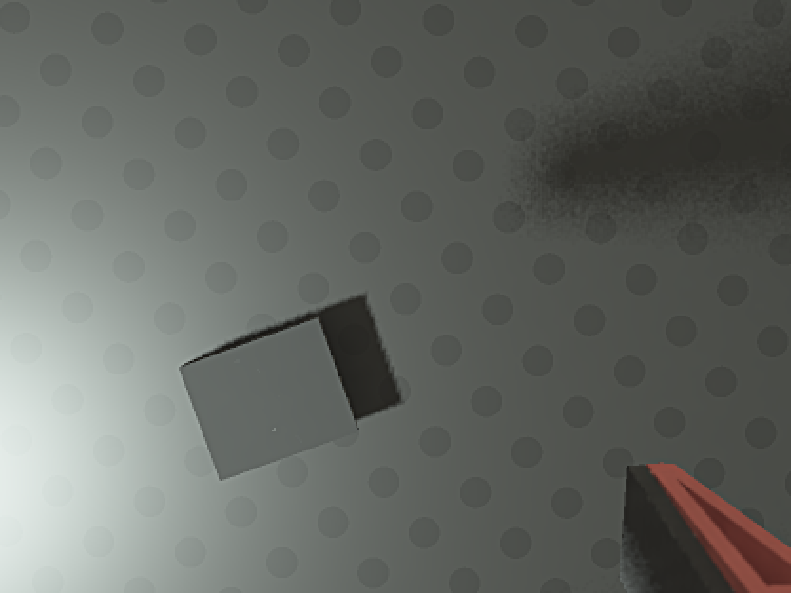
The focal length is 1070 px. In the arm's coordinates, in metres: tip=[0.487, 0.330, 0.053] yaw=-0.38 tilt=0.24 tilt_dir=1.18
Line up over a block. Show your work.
Block: at (269, 398)
Where the gripper would land: (291, 389)
Gap right in the image ≈ -0.006 m
Gap up in the image ≈ -0.002 m
Image right, in the arm's axes = (cos(yaw), sin(yaw)) = (cos(-0.38), sin(-0.38)) = (0.929, -0.371)
Image up, in the arm's axes = (-sin(yaw), cos(yaw)) = (0.371, 0.929)
Move = gap right × image right + gap up × image up = -0.006 × (0.929, -0.371) + (-0.002) × (0.371, 0.929) = (-0.006, 0.000) m
Goal = tip + move = (0.487, 0.330) + (-0.006, 0.000) = (0.481, 0.330) m
Distance to move = √((-0.006)² + 0.000²) = 0.006 m
Lined up already (within 0.02 m)? 0.006 < 0.02, so yes
